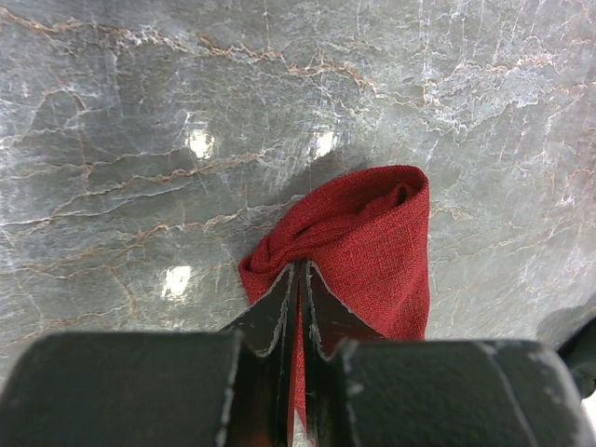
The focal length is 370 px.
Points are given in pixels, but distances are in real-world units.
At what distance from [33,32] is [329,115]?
9.5 centimetres

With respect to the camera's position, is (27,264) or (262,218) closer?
(27,264)

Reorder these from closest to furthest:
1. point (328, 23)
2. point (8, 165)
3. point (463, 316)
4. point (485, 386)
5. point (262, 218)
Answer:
point (485, 386) < point (8, 165) < point (328, 23) < point (262, 218) < point (463, 316)

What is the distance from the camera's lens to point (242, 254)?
0.152 meters

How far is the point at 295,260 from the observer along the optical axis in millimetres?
147

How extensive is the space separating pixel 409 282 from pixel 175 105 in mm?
125

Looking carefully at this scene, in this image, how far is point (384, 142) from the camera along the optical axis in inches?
6.48

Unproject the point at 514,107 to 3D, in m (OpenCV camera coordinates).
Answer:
(0.119, -0.066, 0.204)

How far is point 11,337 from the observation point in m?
0.119

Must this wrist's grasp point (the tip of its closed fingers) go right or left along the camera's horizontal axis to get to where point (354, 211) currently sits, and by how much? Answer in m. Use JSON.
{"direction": "right", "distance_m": 0.024}

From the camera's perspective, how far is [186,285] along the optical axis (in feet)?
0.473

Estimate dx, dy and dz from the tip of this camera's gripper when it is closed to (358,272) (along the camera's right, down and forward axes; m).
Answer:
(0.025, 0.002, 0.005)

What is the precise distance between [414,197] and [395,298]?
5.0cm

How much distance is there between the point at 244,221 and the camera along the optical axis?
0.145 metres

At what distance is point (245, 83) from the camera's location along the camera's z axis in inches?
4.82

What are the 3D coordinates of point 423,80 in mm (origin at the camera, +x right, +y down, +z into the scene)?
(53, -64, 161)

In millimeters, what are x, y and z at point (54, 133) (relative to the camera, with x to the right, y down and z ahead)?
(-70, -26, 101)

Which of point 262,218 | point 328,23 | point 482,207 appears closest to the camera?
point 328,23

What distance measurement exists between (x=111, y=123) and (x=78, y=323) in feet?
0.236

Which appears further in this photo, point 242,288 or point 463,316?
point 463,316

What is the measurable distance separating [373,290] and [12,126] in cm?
13.9

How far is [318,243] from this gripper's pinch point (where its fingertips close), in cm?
1.4

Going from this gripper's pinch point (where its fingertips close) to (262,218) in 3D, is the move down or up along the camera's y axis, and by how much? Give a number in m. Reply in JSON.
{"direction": "up", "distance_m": 0.021}

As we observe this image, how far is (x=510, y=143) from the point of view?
21.7cm

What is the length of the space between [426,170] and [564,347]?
440 mm

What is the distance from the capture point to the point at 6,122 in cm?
9.5

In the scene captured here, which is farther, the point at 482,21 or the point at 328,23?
the point at 482,21
